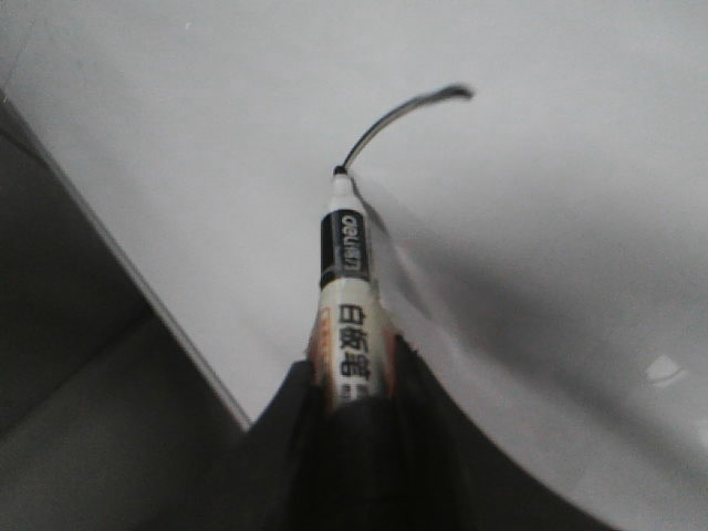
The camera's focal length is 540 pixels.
The scene depth at the spot at pixel (704, 97) is 10.7 cm.
The scene depth at the spot at pixel (173, 209) is 30.2 cm.
The scene depth at the spot at pixel (210, 238) is 28.0 cm.
